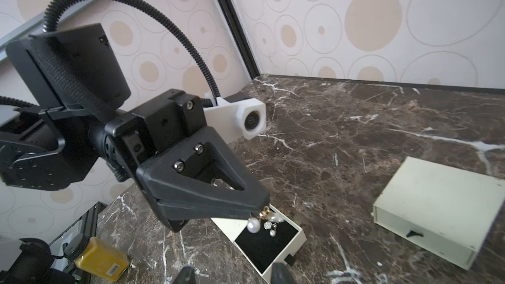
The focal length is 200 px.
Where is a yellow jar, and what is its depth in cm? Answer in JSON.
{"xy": [95, 256], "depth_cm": 36.0}
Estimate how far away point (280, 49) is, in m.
0.612
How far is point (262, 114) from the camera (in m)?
0.208
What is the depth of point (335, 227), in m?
0.263
